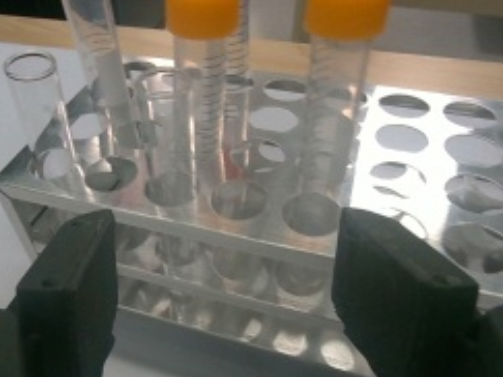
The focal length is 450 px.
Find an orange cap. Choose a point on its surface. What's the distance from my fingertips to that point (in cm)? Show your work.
Where the fingertips would meet: at (229, 275), depth ≈ 11.2 cm
Orange cap: at (205, 21), depth ≈ 12.1 cm
Ahead = object depth − fingertip depth = 12.1 − 11.2 = 0.9 cm
Right of the fingertips ≈ -0.6 cm
Down from the fingertips ≈ -6.8 cm
Total distance = √(ahead² + right² + down²) = √(0.9² + (-0.6)² + (-6.8)²) = 6.9 cm
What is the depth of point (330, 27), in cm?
11.6
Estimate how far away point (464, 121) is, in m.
0.166
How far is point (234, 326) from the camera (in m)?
0.174
